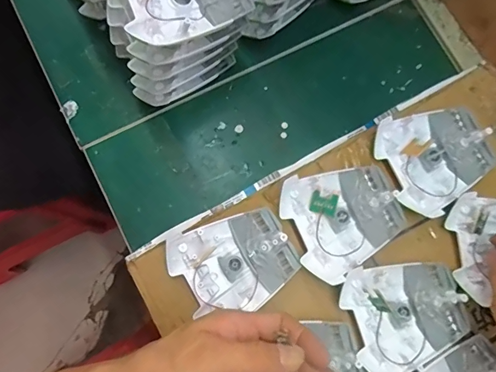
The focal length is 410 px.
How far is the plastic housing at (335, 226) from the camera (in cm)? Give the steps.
Endpoints: (292, 175), (341, 283)
True span: about 11.4 cm
Span in pixels = sqrt((341 - 292)^2 + (283 - 175)^2) = 119 px
Distance = focal length * true span / span in pixels = 410 * 11.4 / 119 = 39.3 cm
